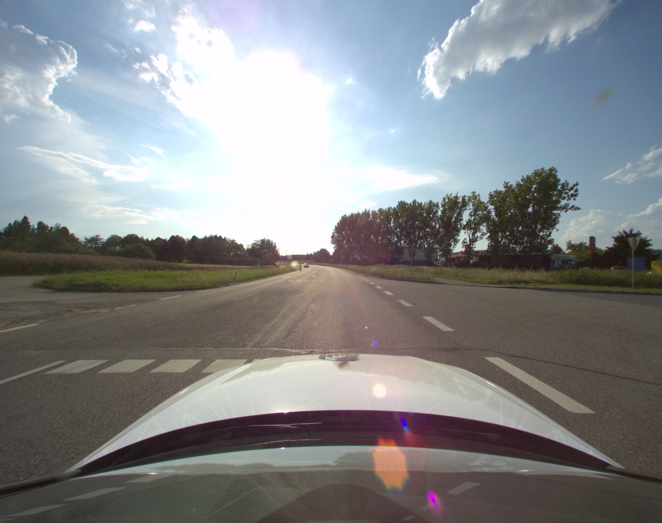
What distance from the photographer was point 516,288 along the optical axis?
1436 cm

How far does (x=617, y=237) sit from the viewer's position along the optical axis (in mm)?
32190

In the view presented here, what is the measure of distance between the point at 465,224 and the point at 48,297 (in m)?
59.3

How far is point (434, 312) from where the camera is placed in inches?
294

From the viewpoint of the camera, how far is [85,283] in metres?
13.3

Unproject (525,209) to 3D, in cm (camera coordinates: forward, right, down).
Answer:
(4052, 3110, -821)

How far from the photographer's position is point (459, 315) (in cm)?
700

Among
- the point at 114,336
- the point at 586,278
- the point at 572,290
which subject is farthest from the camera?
the point at 586,278

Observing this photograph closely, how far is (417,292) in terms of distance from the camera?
40.9 ft

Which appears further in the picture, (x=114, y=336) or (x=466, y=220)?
(x=466, y=220)

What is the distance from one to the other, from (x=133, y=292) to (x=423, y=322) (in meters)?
14.7

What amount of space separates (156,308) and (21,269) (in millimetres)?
19617

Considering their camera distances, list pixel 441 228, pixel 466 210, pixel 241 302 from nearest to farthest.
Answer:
pixel 241 302
pixel 466 210
pixel 441 228

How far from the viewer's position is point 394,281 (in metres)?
20.6

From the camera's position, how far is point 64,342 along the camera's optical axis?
5.03m

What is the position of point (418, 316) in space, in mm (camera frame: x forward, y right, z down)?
(7069, 2361, 1573)

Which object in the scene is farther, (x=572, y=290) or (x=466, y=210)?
(x=466, y=210)

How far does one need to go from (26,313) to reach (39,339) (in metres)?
4.44

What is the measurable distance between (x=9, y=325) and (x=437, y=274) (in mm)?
28170

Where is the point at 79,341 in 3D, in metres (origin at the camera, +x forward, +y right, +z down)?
(5.13, -5.31, 1.65)

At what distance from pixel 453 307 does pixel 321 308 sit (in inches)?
176

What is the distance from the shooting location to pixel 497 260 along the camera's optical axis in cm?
4828

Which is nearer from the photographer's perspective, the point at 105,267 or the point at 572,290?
the point at 572,290
